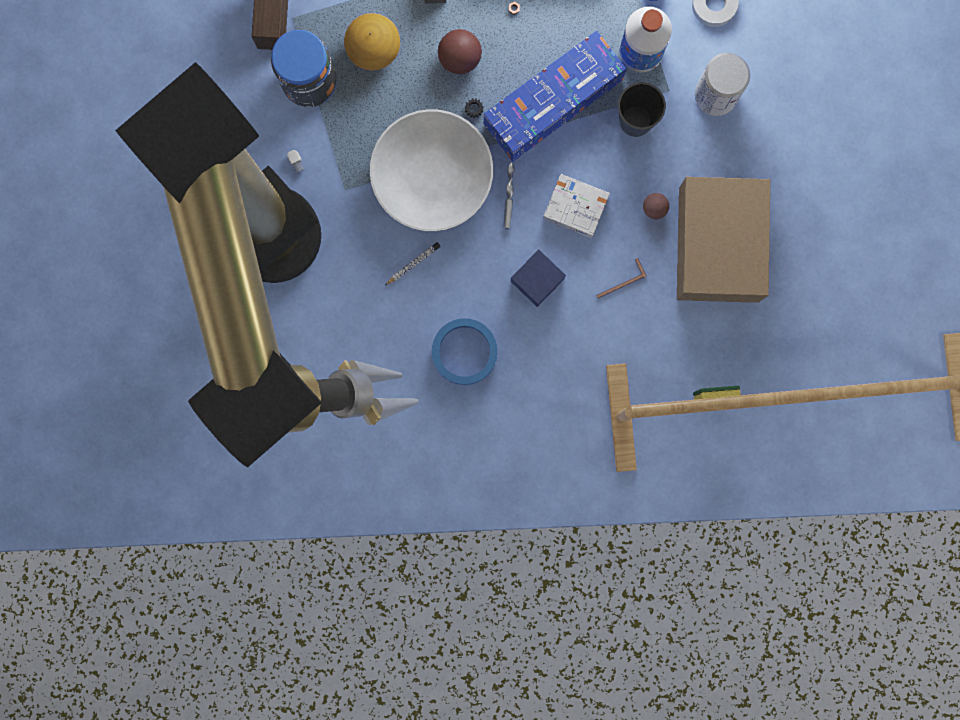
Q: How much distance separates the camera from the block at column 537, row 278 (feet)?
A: 7.7 feet
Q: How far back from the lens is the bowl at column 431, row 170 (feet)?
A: 7.9 feet
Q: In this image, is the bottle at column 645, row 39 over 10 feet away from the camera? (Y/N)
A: N
